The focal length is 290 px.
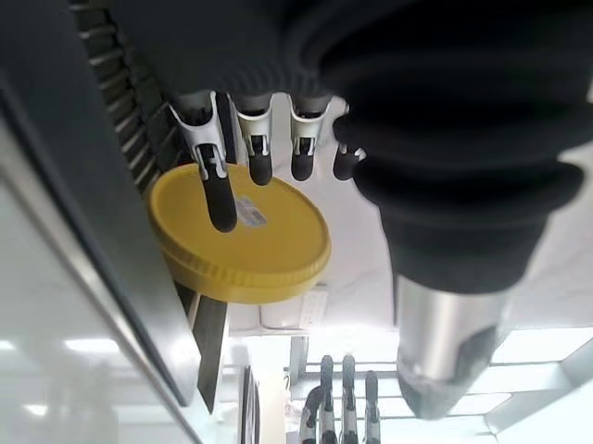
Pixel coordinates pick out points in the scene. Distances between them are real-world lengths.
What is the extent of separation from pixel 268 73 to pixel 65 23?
38 millimetres

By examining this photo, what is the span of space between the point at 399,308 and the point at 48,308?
0.290 ft

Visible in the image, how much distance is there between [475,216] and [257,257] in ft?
0.698

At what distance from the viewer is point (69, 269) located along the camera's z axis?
0.067 metres

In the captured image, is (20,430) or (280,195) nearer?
(20,430)

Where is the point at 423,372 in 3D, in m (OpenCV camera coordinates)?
(0.033, 0.036, 0.078)

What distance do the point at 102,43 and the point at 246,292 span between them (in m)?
0.219

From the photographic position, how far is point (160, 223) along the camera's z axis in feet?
0.737

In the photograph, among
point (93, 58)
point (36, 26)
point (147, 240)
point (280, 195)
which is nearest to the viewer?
point (36, 26)

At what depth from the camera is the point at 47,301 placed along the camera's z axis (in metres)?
0.069

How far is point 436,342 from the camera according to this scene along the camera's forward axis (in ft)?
0.237

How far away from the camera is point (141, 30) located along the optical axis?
6.1 centimetres

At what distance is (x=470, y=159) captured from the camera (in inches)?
1.93

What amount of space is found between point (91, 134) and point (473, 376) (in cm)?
11.3

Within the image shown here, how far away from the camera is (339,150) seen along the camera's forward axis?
155 millimetres

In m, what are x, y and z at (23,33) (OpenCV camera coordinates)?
(-0.045, -0.033, 0.046)

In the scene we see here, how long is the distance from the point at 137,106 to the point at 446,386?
0.328m

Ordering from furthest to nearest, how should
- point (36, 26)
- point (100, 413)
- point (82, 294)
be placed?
point (100, 413)
point (82, 294)
point (36, 26)

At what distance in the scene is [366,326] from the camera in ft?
3.436

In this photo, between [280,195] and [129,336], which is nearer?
[129,336]

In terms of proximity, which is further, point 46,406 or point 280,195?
point 280,195

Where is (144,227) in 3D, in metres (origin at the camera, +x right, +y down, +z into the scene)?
(-0.050, -0.004, 0.092)

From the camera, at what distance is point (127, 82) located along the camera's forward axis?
258 millimetres
